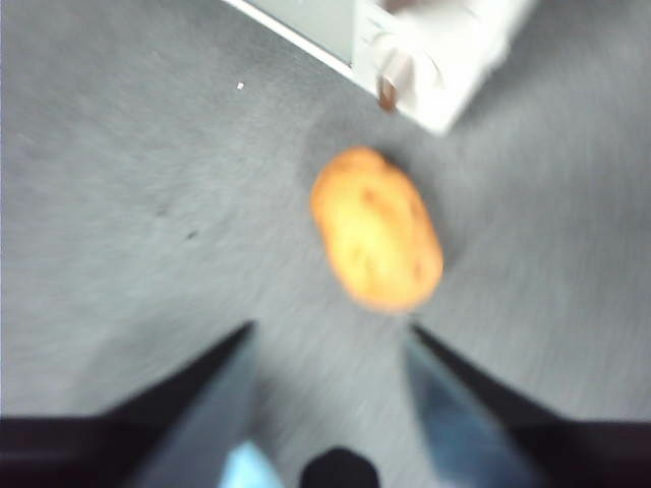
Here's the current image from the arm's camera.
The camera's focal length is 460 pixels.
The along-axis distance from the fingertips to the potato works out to 12 cm.
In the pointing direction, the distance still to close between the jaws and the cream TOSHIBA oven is 11 cm.
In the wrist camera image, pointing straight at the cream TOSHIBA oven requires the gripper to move up.
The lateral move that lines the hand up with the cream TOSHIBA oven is 4 cm to the right.
